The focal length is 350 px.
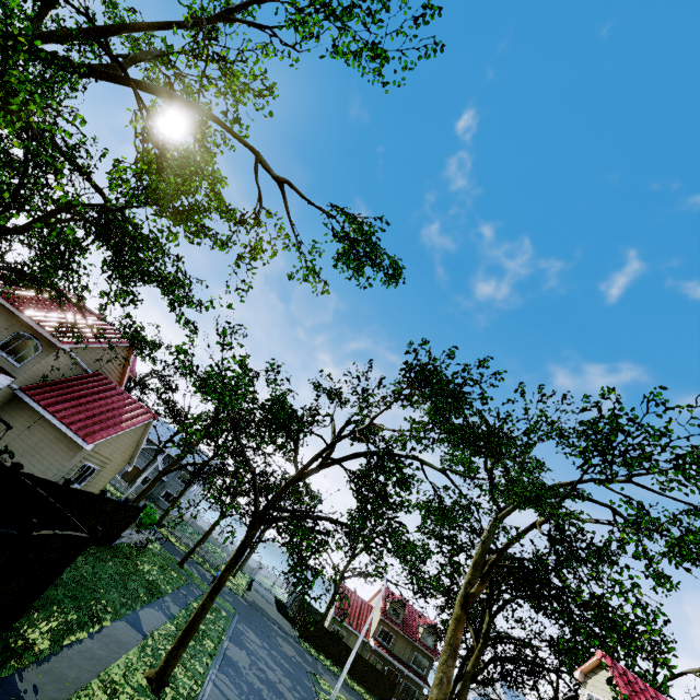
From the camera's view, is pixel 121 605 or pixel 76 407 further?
pixel 76 407

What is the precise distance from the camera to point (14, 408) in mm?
19094

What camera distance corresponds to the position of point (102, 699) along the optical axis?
879cm

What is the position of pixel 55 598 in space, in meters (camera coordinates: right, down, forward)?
(-9.38, 7.91, 11.13)

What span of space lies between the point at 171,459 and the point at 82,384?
34226 millimetres

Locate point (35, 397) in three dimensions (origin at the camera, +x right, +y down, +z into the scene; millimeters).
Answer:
(-17169, 2598, 19109)

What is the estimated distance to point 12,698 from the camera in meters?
7.02

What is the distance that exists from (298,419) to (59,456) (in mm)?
13652

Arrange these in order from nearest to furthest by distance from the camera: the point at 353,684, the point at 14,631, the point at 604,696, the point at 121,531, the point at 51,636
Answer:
the point at 14,631
the point at 51,636
the point at 604,696
the point at 121,531
the point at 353,684

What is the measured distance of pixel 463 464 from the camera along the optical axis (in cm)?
2695

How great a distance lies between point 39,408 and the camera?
18.9 m

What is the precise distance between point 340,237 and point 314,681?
31.1m

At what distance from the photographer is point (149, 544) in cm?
2570

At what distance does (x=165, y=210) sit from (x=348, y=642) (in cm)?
5159

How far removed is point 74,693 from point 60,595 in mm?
4358

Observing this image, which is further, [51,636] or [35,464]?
[35,464]

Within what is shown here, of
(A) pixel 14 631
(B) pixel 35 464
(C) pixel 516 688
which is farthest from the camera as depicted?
(C) pixel 516 688

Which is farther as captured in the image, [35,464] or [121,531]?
[121,531]

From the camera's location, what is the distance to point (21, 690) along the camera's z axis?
734 cm

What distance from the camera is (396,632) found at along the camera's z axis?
143ft

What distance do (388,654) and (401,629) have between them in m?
3.31

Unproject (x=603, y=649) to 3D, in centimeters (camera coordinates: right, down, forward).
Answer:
(1505, 1777, 2080)

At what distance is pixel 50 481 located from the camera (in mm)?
11539
